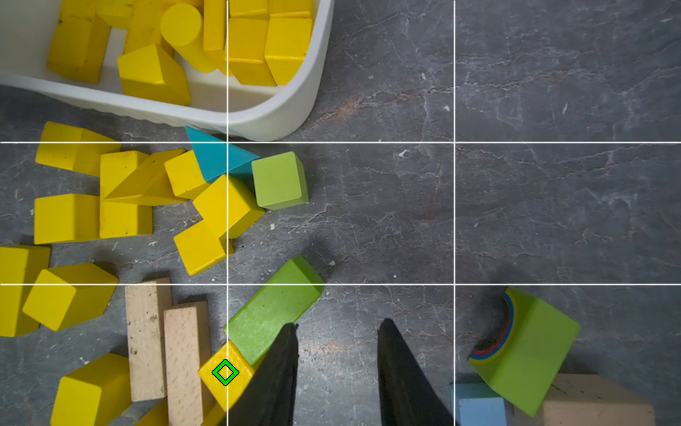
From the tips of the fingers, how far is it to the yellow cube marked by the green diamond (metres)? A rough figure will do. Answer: roughly 0.10m
